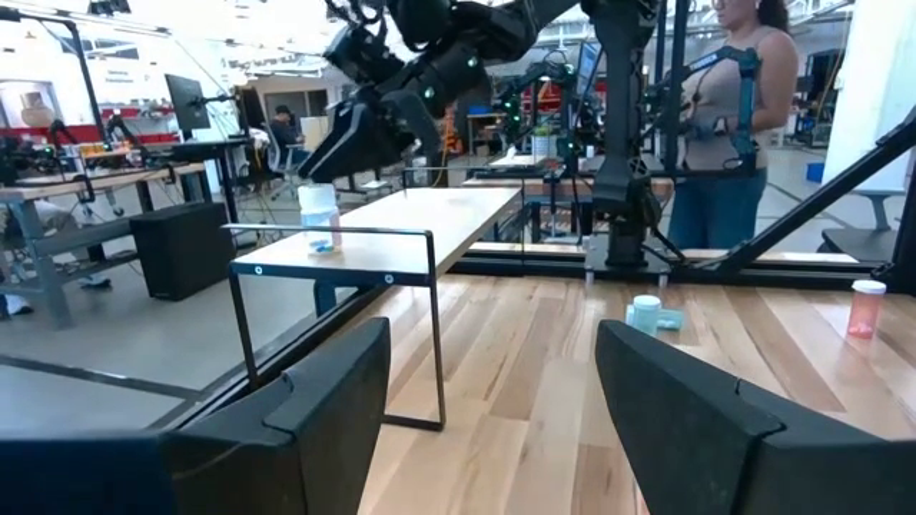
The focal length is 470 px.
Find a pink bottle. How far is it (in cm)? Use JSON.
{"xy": [869, 291], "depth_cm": 50.0}
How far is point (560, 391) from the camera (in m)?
0.456
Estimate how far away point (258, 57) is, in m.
4.053
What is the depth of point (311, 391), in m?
0.069
